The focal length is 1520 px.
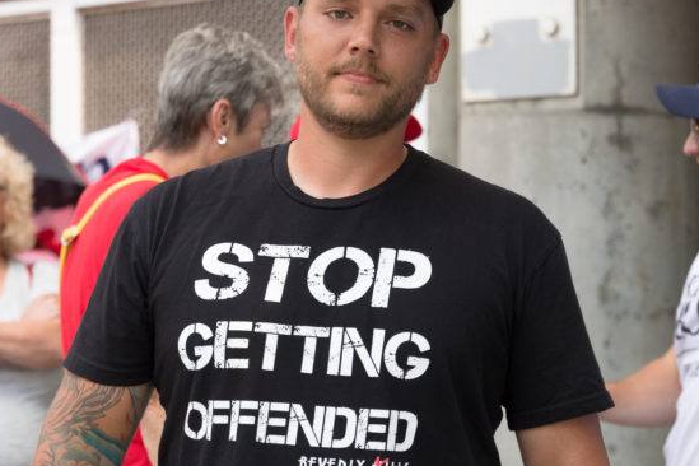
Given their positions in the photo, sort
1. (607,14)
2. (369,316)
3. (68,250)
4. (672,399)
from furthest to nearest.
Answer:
(607,14)
(672,399)
(68,250)
(369,316)

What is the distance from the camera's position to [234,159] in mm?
2644

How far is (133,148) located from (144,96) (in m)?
0.71

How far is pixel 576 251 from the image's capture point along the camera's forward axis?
17.4 feet

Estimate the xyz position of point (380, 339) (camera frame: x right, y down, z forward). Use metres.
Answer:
(0.05, 0.17, 2.38)

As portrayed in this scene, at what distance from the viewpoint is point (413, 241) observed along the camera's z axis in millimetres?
2455

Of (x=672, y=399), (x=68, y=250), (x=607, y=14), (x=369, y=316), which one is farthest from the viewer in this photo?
(x=607, y=14)

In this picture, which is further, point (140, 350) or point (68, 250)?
point (68, 250)

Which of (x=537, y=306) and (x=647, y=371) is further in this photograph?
(x=647, y=371)

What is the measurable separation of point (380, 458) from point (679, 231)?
3.29m

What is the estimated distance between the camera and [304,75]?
2.55 meters

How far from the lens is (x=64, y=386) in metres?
2.63

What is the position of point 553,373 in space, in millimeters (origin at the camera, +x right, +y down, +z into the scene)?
(331, 228, 2471)

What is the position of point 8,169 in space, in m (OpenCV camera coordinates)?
(-1.18, -0.22, 5.26)

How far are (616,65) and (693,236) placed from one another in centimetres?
70

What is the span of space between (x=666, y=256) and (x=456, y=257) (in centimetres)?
310

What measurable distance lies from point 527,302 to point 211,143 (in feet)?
5.45

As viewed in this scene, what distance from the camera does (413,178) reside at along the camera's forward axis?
2546 mm

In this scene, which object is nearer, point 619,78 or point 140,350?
point 140,350

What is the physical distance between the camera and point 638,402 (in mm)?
4393

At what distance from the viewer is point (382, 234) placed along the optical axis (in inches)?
96.7

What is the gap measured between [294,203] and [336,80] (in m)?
0.21

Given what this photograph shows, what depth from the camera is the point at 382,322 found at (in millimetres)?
2386
